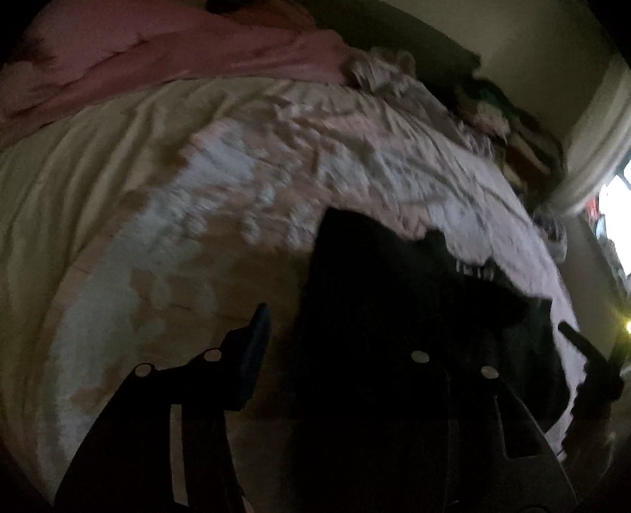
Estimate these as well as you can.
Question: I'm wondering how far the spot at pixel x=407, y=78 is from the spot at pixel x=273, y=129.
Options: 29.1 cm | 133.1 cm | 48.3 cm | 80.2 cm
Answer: 80.2 cm

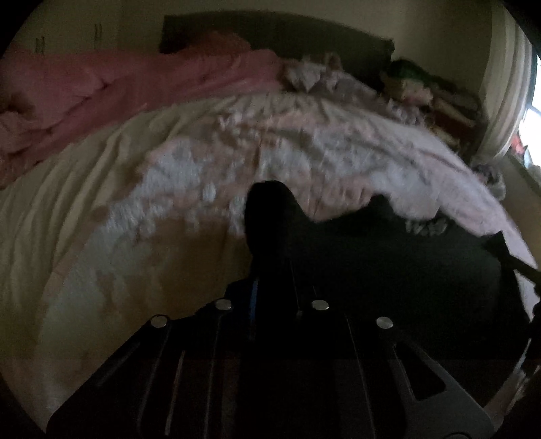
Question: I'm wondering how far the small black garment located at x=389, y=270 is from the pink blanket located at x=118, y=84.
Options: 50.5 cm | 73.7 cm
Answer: 73.7 cm

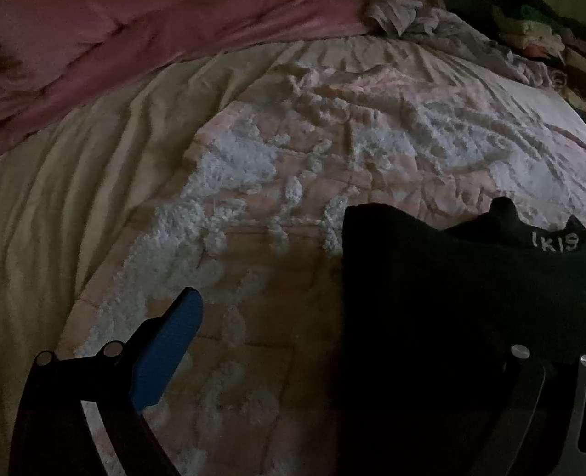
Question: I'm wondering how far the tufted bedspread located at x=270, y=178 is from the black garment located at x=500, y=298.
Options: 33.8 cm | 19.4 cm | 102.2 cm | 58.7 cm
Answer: 19.4 cm

